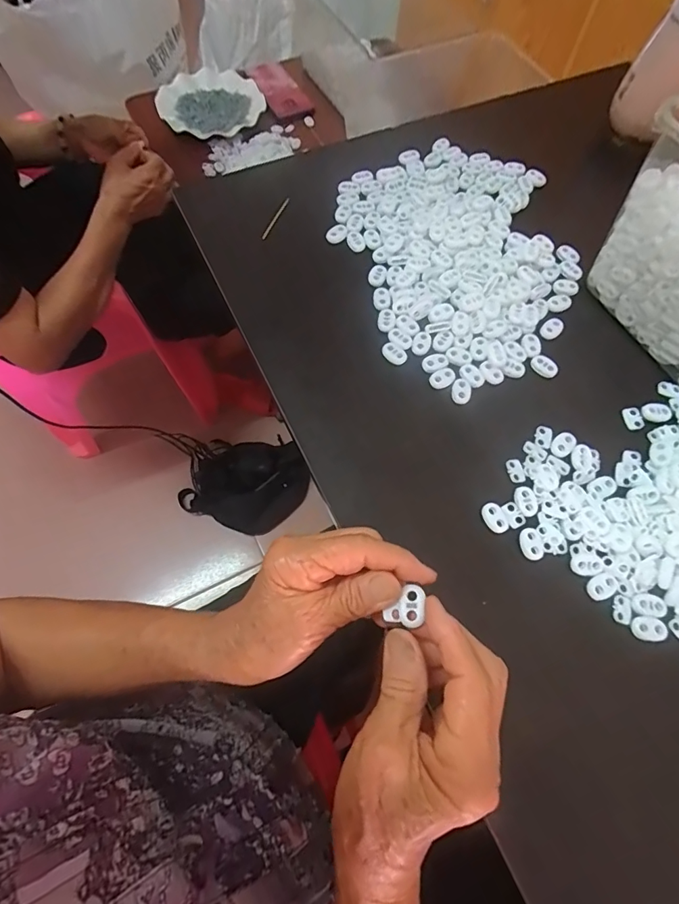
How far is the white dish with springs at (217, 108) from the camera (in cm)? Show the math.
Edges: (156, 108), (265, 99)
Actual span ≈ 19.9 cm
Span in pixels = √((265 - 156)² + (108 - 99)²) = 109 px
Focal length ≈ 450 px
Distance from the camera = focal length · actual span / span in pixels = 450 · 19.9 / 109 = 82.2 cm
